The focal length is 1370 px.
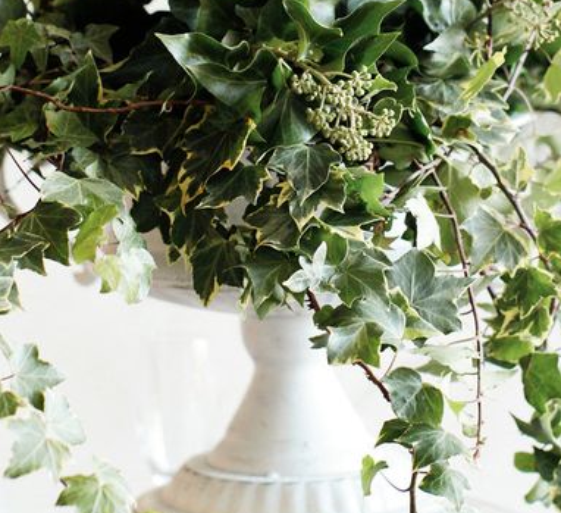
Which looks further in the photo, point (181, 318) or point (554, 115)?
point (181, 318)

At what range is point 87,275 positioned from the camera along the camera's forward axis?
108 cm

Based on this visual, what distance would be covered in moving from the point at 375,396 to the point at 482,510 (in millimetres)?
358

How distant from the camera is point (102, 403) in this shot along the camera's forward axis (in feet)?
7.56

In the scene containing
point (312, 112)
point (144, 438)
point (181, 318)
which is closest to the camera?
point (312, 112)

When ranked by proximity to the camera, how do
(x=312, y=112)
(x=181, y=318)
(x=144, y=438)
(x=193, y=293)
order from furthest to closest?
(x=181, y=318), (x=144, y=438), (x=193, y=293), (x=312, y=112)

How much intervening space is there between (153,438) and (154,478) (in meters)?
0.04

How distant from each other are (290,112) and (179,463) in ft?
1.90

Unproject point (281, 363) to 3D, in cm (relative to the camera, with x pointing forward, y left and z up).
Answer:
(104, 0, -8)

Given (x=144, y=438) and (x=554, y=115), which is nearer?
(x=554, y=115)

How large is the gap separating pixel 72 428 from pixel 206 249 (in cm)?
17

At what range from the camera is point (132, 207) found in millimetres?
861

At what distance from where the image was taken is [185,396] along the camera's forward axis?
126 cm

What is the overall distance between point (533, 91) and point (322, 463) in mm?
313

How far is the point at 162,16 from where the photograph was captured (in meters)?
0.93

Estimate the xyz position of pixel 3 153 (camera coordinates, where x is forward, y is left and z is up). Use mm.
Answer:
(850, 170, 63)

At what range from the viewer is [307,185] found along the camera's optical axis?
74 cm

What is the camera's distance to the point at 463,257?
0.80m

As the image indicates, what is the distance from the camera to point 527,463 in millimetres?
898

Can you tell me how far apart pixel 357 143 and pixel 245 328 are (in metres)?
0.34

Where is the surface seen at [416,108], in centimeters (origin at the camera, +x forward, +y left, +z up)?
(80, -8, 9)

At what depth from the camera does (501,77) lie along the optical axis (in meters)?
0.95

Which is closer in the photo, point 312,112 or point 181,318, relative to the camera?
point 312,112
